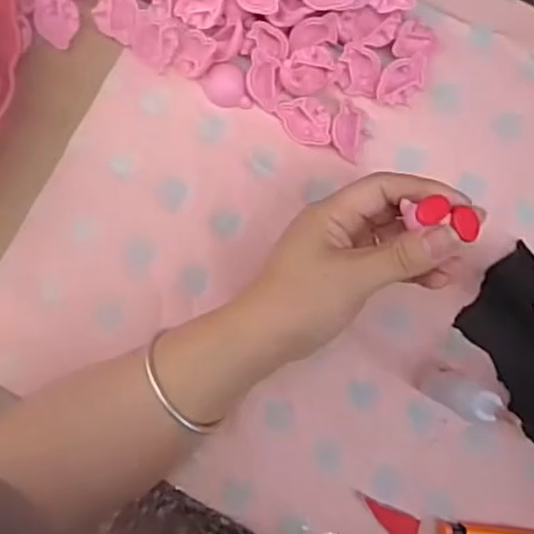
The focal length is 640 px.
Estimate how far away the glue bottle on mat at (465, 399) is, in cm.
34.8
